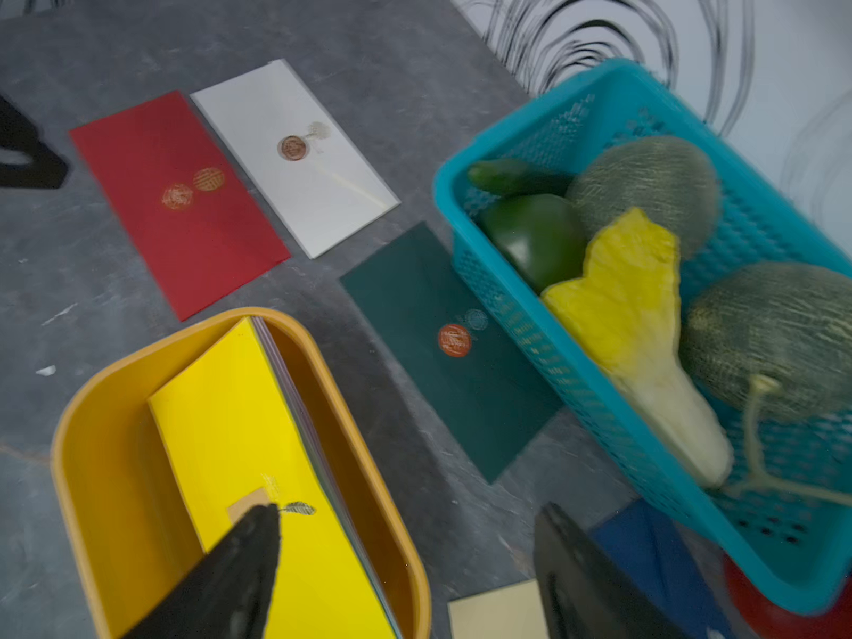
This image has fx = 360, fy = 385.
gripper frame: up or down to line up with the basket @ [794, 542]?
Down.
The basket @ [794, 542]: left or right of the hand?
Right.
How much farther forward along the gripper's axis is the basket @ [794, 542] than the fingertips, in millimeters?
89 mm.
